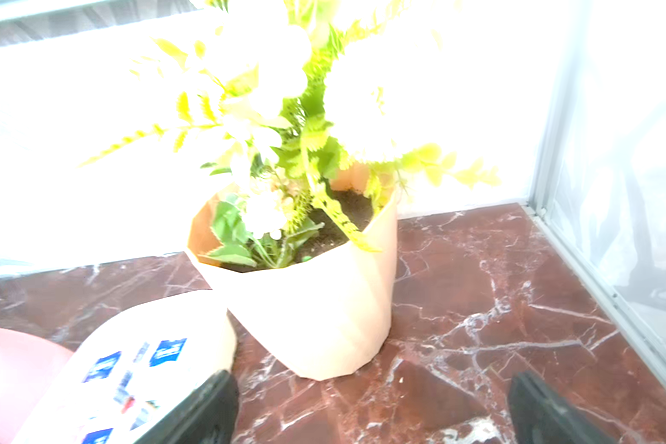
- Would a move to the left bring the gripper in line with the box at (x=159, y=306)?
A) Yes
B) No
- A
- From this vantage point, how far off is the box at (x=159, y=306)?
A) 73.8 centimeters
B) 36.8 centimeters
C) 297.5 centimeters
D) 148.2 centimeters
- B
